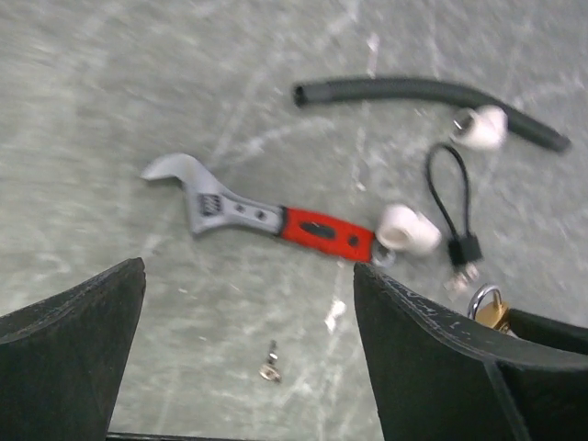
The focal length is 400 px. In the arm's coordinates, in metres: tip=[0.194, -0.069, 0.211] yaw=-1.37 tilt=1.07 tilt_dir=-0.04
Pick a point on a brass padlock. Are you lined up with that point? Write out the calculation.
Brass padlock: pixel (492, 314)
Spot straight below the gripper: (162, 272)
Gap right in the picture ~ 0.175 m
Gap up in the picture ~ -0.026 m
Picture right, in the arm's axes = (cos(yaw), sin(yaw)) = (cos(-1.37), sin(-1.37)) = (0.199, -0.980)
Picture up, in the arm's axes = (-sin(yaw), cos(yaw)) = (0.980, 0.199)
Move = gap right * picture right + gap up * picture up = 0.175 * (0.199, -0.980) + (-0.026) * (0.980, 0.199) = (0.009, -0.177) m
Goal = tip + move = (0.194, -0.069) + (0.009, -0.177) = (0.203, -0.246) m
Length of the move = sqrt(0.009**2 + (-0.177)**2) = 0.177 m
Lined up (within 0.02 m)? 0.177 >= 0.02, so no
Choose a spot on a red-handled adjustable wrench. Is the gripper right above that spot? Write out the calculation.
Red-handled adjustable wrench: pixel (220, 209)
Spot straight below the gripper: (162, 272)
Gap right in the picture ~ 0.045 m
Gap up in the picture ~ 0.055 m
Picture right, in the arm's axes = (cos(yaw), sin(yaw)) = (cos(-1.37), sin(-1.37)) = (0.199, -0.980)
Picture up, in the arm's axes = (-sin(yaw), cos(yaw)) = (0.980, 0.199)
Move = gap right * picture right + gap up * picture up = 0.045 * (0.199, -0.980) + 0.055 * (0.980, 0.199) = (0.063, -0.033) m
Goal = tip + move = (0.194, -0.069) + (0.063, -0.033) = (0.257, -0.102) m
Length of the move = sqrt(0.063**2 + (-0.033)**2) = 0.071 m
Lined up (within 0.02 m)? 0.071 >= 0.02, so no
